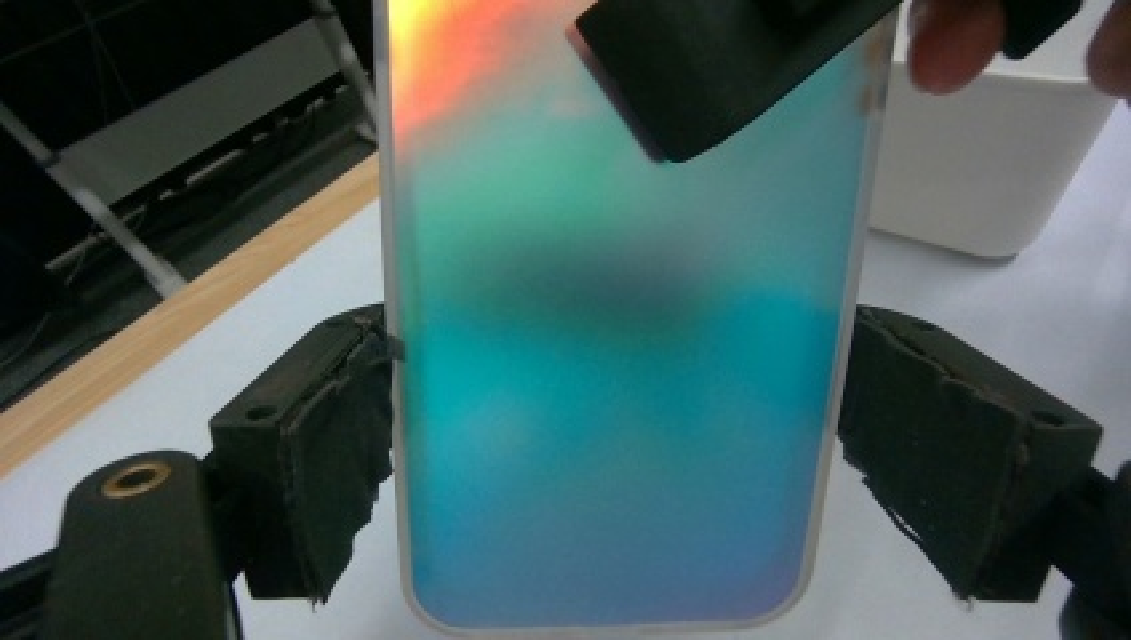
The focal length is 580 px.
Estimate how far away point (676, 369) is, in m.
0.088
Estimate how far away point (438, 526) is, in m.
0.095
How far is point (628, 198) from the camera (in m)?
0.080
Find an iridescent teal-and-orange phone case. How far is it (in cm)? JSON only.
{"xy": [620, 332], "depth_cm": 8.6}
